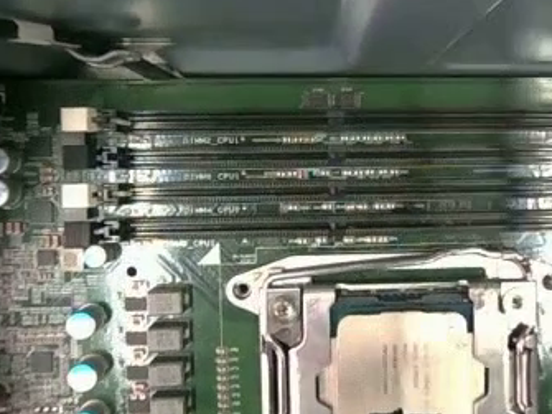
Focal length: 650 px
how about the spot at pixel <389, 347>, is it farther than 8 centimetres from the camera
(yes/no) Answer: Yes
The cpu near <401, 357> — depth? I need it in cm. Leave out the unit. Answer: 19.1
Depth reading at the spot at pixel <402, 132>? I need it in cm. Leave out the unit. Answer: 19.4
